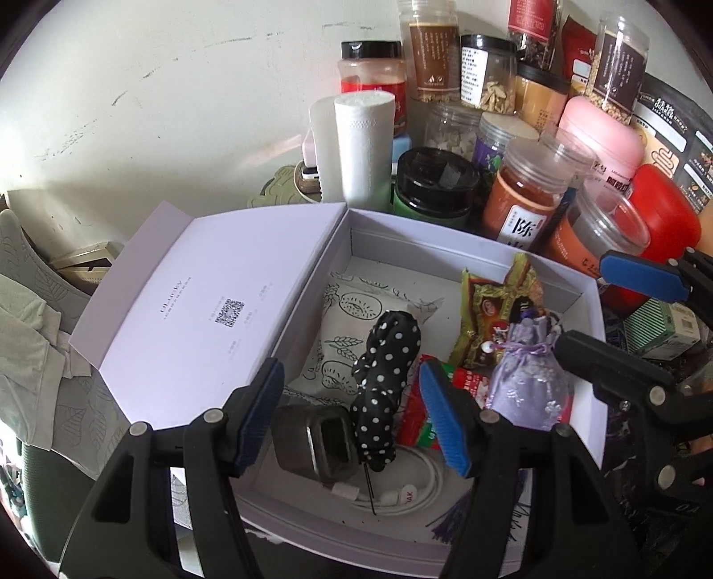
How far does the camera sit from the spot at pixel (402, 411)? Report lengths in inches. 6 inches
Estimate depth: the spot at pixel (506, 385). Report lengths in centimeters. 13 centimeters
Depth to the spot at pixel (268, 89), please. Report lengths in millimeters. 262 millimeters
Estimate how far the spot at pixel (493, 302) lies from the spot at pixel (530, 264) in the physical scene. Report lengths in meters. 0.05 meters
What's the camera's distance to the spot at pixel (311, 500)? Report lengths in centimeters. 15 centimeters
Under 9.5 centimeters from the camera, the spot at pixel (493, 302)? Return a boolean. false
